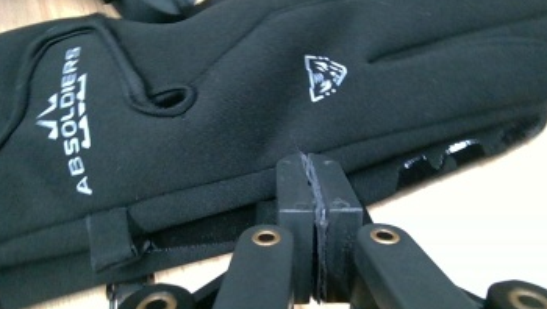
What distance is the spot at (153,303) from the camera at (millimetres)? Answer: 56 millimetres
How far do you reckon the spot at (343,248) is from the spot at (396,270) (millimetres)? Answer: 16 millimetres
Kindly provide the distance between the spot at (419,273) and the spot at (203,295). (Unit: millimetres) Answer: 38 millimetres
